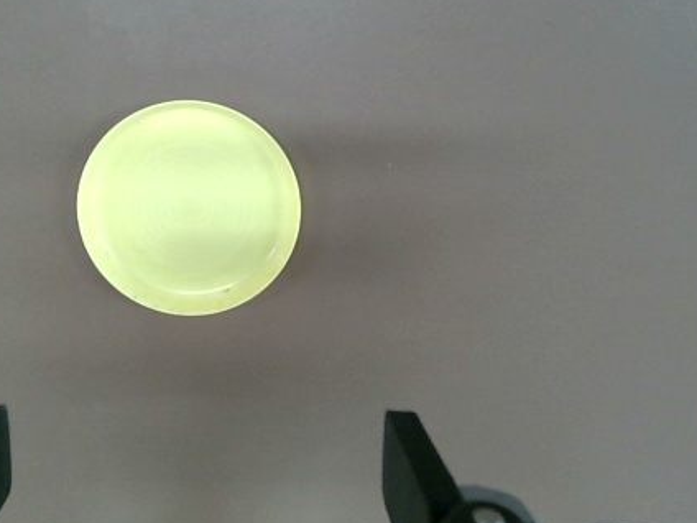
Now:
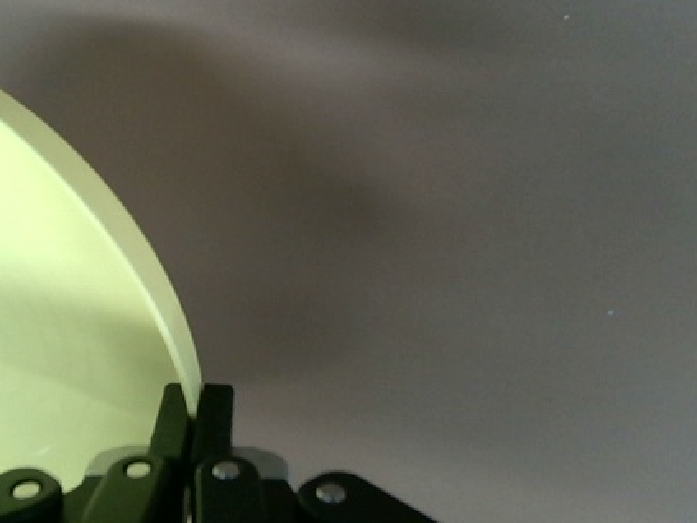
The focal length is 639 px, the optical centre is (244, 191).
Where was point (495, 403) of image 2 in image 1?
[347, 235]
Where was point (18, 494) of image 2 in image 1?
on the gripper
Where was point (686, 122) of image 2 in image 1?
[394, 56]
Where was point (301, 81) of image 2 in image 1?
[212, 63]
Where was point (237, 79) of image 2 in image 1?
[178, 67]
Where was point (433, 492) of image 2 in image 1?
[327, 309]
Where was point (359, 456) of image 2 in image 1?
[279, 295]
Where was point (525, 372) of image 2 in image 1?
[358, 211]
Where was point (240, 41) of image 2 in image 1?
[178, 47]
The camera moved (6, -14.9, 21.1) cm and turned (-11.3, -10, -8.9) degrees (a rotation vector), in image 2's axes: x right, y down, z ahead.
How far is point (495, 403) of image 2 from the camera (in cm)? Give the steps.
In image 1: (347, 235)
Lens distortion: small
Without the rotation = (347, 235) rotated by (11.3, 10, 8.9) degrees = (468, 133)
Shift in y = 133 - 403 = -270 px
Pixels from centre = 133 - 191 = -58 px
Depth = (focal length * move down - pixels from centre * move ahead) / shift = (639 * (-14.9) - (-58) * 21.1) / (-270) = (-9521.1 - (-1223.8)) / (-270) = -8297.3 / (-270) = 30.7 cm
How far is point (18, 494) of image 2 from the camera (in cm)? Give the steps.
In image 1: it moves with the camera, so can't triangulate
Depth by eye: about 10.8 cm
